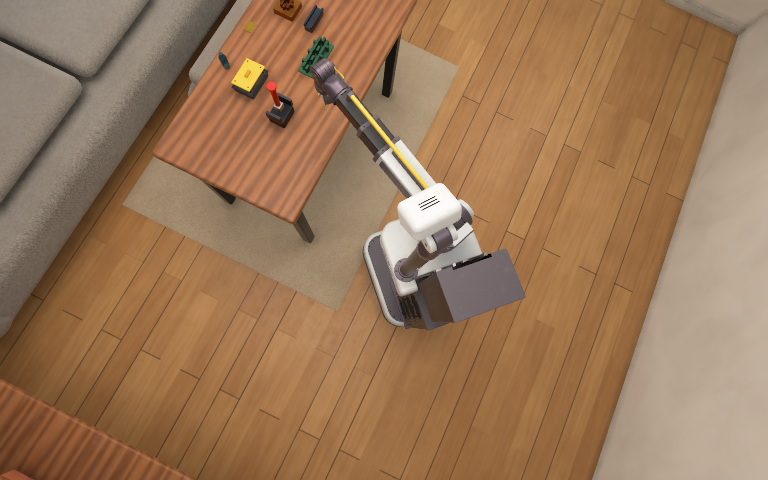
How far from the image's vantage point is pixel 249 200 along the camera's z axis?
5.701ft

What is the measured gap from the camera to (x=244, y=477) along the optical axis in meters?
2.262

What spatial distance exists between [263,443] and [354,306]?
0.928 metres

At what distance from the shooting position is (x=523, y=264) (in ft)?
8.569

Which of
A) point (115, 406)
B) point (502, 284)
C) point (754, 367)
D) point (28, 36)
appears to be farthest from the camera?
point (115, 406)

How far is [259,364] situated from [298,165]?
4.193 ft

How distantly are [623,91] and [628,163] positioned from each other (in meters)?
0.554

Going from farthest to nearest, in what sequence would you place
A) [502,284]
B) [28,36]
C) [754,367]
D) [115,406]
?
[115,406], [28,36], [754,367], [502,284]

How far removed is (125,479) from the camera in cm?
166.6

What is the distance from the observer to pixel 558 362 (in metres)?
2.505

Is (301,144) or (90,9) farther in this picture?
(90,9)

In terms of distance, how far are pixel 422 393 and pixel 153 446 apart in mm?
1554

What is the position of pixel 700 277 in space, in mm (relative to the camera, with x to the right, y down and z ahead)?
(1822, 216, 2314)

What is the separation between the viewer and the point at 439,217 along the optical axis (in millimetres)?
831

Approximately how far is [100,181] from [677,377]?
10.919 ft

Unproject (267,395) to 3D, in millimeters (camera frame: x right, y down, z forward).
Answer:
(-682, 911, 2353)

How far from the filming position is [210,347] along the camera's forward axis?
238.3cm

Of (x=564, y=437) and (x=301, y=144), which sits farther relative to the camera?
(x=564, y=437)

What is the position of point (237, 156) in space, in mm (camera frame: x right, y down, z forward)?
(-645, -368, 1770)

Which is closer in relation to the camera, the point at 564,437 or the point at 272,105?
the point at 272,105

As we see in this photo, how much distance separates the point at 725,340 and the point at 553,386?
905 mm

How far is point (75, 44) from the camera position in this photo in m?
2.033

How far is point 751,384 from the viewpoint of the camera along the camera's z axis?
1755mm
